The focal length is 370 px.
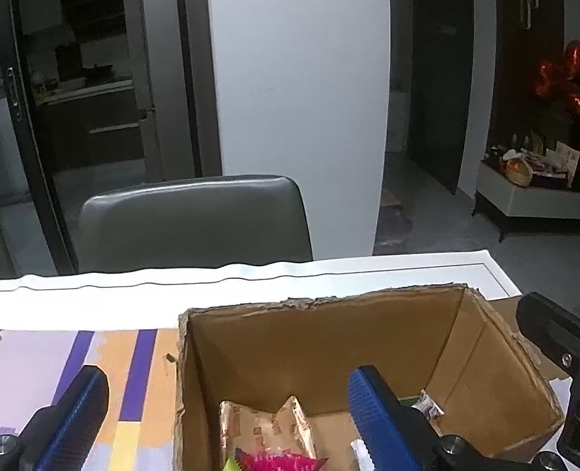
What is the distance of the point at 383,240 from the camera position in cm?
168.2

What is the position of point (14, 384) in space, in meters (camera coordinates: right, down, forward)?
(-0.328, 0.177, 0.332)

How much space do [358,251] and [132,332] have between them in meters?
1.214

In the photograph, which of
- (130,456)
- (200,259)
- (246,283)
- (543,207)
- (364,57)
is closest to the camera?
(130,456)

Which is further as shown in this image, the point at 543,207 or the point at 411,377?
the point at 543,207

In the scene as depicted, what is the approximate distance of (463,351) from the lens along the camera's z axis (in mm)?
292

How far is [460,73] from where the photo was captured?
2.392 m

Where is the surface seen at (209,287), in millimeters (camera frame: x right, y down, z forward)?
(-115, 73, 520)

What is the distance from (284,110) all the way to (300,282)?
828mm

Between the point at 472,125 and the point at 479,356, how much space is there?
2554mm

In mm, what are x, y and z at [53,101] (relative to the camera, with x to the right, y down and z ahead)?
(-2041, -1270, 2694)

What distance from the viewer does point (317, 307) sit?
26.8cm

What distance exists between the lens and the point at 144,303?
485mm

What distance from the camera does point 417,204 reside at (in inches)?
99.52

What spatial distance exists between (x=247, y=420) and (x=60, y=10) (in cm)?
364.6

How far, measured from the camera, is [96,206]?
54.0cm

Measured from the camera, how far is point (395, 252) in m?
1.727

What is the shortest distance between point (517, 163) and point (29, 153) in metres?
2.519

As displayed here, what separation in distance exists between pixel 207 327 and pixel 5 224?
165.9cm

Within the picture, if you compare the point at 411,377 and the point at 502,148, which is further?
the point at 502,148

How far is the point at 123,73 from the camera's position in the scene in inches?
115.74

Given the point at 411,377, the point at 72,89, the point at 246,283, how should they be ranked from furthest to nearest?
the point at 72,89 → the point at 246,283 → the point at 411,377
